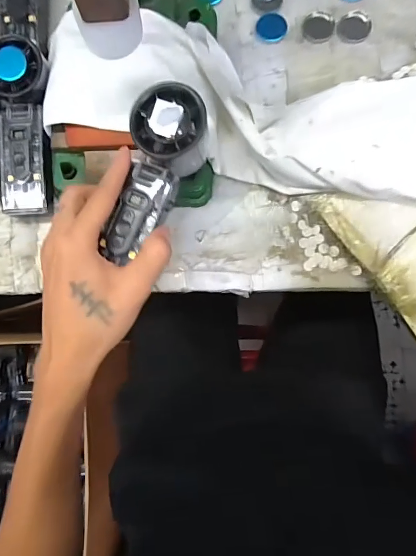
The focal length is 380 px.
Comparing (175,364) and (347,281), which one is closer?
(347,281)

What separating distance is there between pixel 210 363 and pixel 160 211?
254mm

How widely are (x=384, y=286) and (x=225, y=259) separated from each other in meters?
0.143

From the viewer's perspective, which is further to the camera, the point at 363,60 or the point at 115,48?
the point at 363,60

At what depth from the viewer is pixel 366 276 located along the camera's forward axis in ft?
1.167

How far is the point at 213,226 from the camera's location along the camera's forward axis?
1.210 ft

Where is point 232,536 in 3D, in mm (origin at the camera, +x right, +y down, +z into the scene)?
(25, 283, 427)

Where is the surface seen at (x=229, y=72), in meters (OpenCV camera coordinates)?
(0.018, -0.186, 0.338)

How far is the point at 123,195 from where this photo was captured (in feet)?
0.918

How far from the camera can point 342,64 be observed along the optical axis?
0.379 meters

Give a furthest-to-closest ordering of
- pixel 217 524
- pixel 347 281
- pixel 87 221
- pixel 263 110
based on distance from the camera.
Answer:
1. pixel 217 524
2. pixel 347 281
3. pixel 263 110
4. pixel 87 221

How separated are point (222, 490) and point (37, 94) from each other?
0.467 m

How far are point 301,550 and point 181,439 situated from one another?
0.166 m

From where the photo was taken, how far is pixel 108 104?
0.331 meters

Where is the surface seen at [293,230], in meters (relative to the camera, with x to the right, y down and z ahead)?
(0.078, -0.044, 0.356)

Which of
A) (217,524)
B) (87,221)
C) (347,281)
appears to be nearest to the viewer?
(87,221)

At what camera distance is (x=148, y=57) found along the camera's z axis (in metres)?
0.330

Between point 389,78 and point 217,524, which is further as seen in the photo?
point 217,524

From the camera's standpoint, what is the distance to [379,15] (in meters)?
0.387

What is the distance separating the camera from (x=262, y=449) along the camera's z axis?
1.516 ft

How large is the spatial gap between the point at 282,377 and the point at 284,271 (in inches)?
6.86

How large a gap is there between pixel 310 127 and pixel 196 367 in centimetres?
30.1

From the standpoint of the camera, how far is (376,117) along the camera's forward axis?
0.353m
